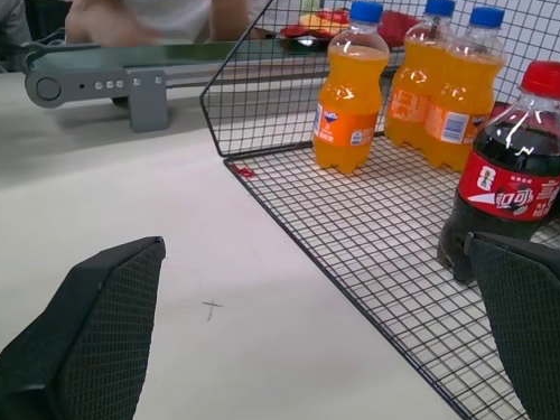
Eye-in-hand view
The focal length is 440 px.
Of pixel (370,165) and pixel (244,419), which is a longer way from the camera? Reply in plain English.
=> Pixel (370,165) is the more distant one.
I'd like the distance from the camera to pixel (118,118). (Unit: cm) Round it. Reply in plain English.
=> About 54 cm from the camera.
How far away does pixel (472,185) sit from the point where this was shot in cm? Round it. Reply in plain English.
=> Depth: 31 cm.
Looking at this photo, what's the depth of pixel (164,15) in cm? Round it. Reply in plain English.
=> Close to 81 cm.
is pixel (273,138) nearer to camera compared to pixel (216,319)
=> no
what's the real distance pixel (164,15) to pixel (370,165)
(Unit: cm) Round it. Reply in plain English.
=> Best guess: 54 cm.
How far apart, point to point, are pixel (273,138) and pixel (244,419) in cm? Round it. Reply in plain English.
=> Roughly 35 cm.
